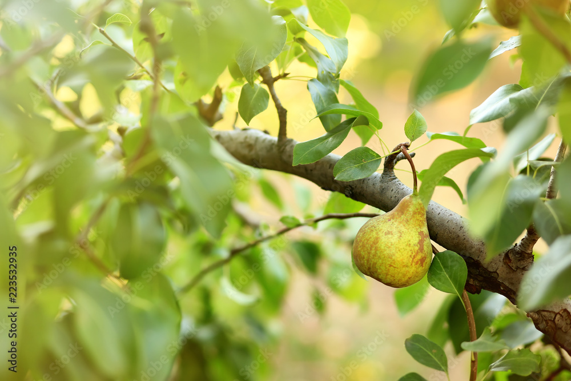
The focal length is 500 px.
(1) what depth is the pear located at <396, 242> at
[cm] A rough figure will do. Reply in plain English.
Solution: I'd estimate 36 cm.
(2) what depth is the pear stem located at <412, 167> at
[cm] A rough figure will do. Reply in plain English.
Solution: I'd estimate 38 cm.
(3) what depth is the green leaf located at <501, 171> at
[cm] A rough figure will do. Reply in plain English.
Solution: I'd estimate 23 cm.
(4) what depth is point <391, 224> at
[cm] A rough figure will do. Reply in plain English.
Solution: I'd estimate 37 cm.
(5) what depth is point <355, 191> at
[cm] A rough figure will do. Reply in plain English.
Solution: I'd estimate 44 cm.
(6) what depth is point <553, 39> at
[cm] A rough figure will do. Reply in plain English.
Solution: I'd estimate 25 cm.
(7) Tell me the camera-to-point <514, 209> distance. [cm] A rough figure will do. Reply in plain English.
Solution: 29 cm.
